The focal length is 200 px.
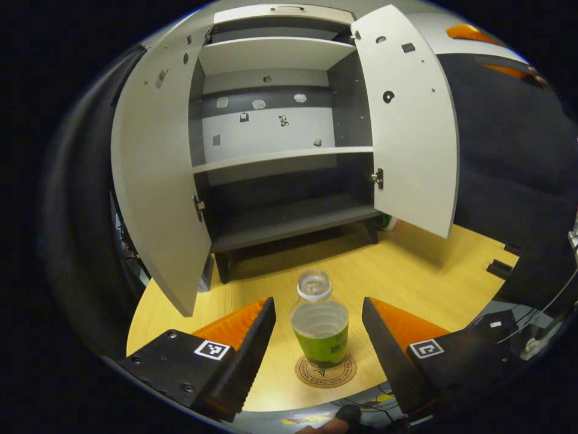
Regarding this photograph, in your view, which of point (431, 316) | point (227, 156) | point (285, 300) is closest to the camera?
point (431, 316)

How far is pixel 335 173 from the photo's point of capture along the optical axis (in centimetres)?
70.4

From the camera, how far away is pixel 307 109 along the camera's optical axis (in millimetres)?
616

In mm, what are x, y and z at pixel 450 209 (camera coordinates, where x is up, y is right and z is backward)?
(17, 294, -262)

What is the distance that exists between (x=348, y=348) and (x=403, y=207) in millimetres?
363

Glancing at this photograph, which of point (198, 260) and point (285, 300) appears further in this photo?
point (285, 300)

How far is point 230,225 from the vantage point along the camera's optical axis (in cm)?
55.7

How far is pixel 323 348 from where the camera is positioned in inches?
6.62

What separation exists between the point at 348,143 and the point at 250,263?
1.772 ft

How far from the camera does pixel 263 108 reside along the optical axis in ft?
1.913

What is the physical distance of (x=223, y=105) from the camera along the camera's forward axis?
54.7 centimetres

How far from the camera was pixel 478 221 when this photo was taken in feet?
2.484

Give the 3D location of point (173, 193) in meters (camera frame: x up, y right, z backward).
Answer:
(0.042, -0.183, -0.261)

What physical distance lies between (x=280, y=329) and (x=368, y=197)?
1.520 ft

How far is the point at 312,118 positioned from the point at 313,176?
258mm

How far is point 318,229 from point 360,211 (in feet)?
0.455

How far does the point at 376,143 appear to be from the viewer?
1.416 ft

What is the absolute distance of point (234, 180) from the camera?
2.087ft

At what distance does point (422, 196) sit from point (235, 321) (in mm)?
403

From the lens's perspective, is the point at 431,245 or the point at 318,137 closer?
the point at 431,245

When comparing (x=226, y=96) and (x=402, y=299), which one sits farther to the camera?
(x=226, y=96)

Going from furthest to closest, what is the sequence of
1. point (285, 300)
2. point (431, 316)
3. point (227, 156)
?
point (227, 156), point (285, 300), point (431, 316)

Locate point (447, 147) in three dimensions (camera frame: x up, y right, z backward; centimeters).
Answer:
(14.4, 27.4, -23.5)
